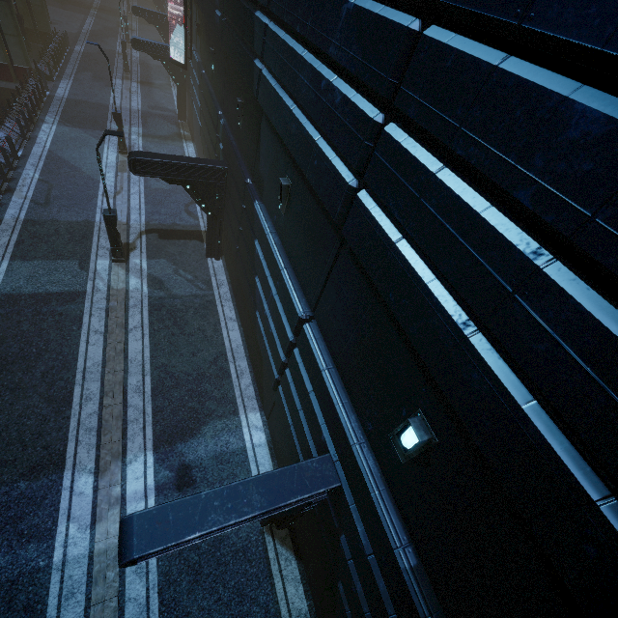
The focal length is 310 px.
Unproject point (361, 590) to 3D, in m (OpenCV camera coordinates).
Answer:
(0.94, 5.04, 5.53)

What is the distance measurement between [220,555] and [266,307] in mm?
6919

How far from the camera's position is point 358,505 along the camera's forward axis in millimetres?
5273

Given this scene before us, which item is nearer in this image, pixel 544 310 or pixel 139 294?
pixel 544 310

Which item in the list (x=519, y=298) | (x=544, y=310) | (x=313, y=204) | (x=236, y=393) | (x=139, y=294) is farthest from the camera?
(x=139, y=294)

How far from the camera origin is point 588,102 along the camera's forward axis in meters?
2.11

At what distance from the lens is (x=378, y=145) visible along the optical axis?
161 inches

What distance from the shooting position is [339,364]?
5.94 metres

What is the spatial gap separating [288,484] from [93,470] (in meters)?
6.96

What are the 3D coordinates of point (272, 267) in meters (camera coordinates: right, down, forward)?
(-0.99, -1.13, 8.48)

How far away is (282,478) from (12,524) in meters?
7.67

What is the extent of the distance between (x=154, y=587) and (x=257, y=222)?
32.8ft

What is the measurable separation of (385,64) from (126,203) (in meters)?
17.6

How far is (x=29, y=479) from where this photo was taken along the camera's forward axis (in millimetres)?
8391

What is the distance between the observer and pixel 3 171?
1535 centimetres

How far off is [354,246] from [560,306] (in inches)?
113

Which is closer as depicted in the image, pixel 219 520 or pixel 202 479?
pixel 219 520

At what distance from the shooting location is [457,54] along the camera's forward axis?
2.95 metres

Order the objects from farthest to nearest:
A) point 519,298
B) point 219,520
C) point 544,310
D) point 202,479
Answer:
1. point 202,479
2. point 219,520
3. point 519,298
4. point 544,310

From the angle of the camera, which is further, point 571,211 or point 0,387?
point 0,387

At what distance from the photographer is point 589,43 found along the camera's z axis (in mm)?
2066

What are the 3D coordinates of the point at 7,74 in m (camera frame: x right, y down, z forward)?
(-21.84, -16.94, 22.36)

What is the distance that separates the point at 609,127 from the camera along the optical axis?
79.0 inches
